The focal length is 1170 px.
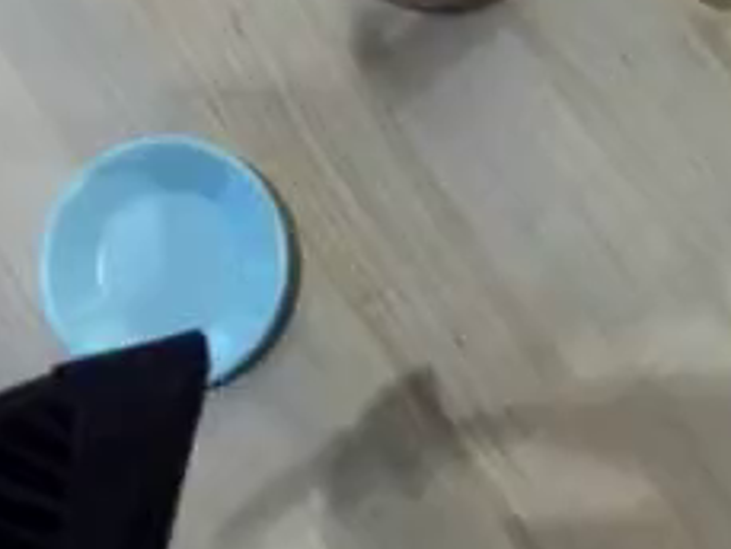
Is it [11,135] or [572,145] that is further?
[11,135]

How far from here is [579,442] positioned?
0.346m

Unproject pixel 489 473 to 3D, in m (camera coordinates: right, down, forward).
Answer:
(0.038, 0.060, 0.351)

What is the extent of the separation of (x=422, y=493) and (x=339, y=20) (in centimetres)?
14.9

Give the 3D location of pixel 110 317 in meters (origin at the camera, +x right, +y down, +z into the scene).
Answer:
(-0.079, 0.013, 0.373)

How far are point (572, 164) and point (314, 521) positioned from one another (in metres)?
0.134

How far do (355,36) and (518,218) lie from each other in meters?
0.077

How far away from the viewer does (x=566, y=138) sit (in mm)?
352

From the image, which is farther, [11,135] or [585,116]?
[11,135]

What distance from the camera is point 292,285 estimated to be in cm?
36.3

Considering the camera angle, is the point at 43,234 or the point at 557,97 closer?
the point at 557,97

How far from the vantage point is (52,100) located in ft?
1.263

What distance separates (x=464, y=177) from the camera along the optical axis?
357mm

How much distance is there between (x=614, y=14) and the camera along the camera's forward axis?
35.1cm

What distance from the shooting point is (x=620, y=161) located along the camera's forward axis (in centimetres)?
34.8

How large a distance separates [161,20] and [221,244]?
7.6 centimetres

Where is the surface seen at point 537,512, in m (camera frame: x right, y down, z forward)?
(0.052, 0.071, 0.348)

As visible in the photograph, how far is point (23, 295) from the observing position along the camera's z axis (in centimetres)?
38.3

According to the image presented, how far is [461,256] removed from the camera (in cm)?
35.6

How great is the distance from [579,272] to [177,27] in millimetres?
150

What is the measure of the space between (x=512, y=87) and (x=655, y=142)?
47 mm
